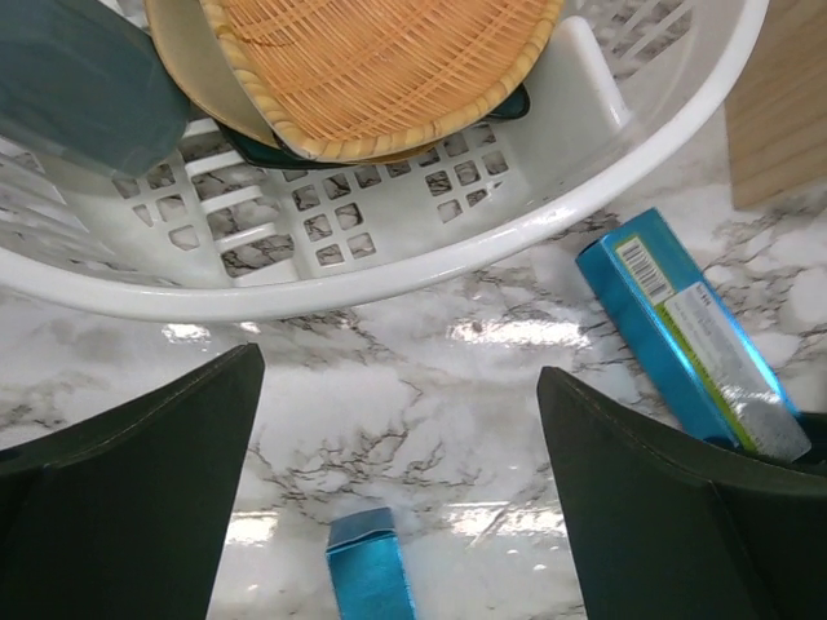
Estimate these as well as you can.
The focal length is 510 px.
Moving the white slotted plastic basket at column 213, row 238 over to the orange woven wedge at column 354, row 80 requires a horizontal shift in the frame to the right.
Looking at the image, the orange woven wedge at column 354, row 80 is positioned relative to the white slotted plastic basket at column 213, row 238 in this vertical direction: up.
